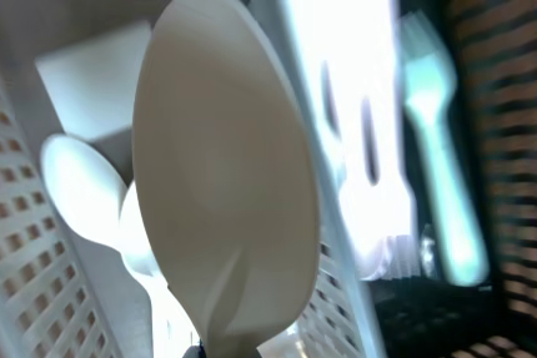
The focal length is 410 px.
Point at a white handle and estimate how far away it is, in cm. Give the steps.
Pixel: (460, 241)
Opposite edges: (433, 122), (470, 285)
Apparent size = √((470 − 433)² + (285 − 122)²) = 167 px
Physical size ≈ 10.0 cm
Depth = focal length × physical size / apparent size = 410 × 10.0 / 167 = 24.6 cm
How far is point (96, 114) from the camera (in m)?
0.21
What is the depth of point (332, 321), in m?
0.17
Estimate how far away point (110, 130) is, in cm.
21.1
